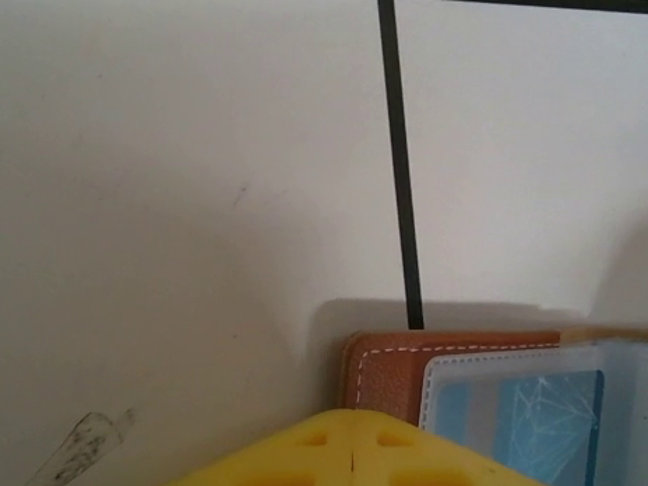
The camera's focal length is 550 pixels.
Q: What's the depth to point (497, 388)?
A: Around 11.0 cm.
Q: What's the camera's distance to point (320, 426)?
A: Somewhere near 8.4 cm.
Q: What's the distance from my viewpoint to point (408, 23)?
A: Depth: 10.6 cm.
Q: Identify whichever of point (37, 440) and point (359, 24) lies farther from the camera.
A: Point (359, 24), I'd say.
